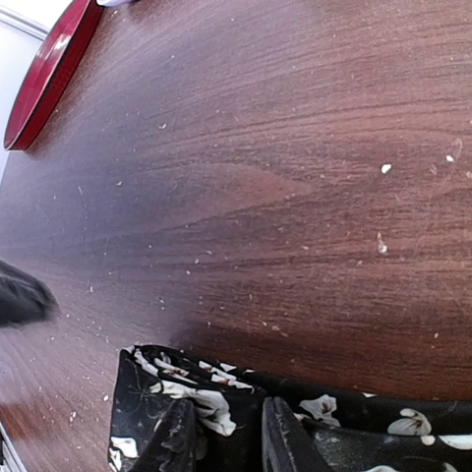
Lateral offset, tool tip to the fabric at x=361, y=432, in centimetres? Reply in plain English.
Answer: Probably 3.7cm right.
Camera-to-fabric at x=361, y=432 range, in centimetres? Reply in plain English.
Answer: Close to 7.6cm.
